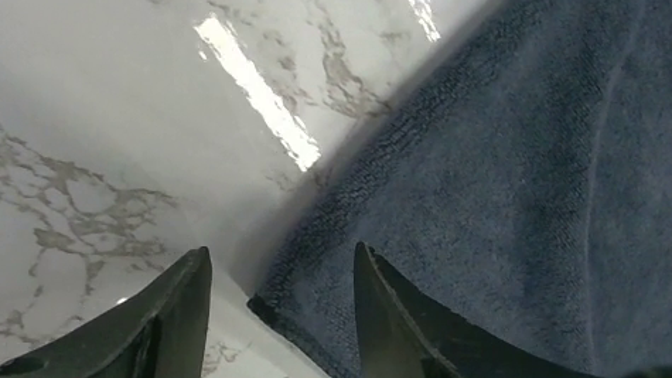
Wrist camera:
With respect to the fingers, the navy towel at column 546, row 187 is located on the right.
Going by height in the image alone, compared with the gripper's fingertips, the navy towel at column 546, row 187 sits higher.
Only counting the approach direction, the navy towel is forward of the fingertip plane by 0.046 m.
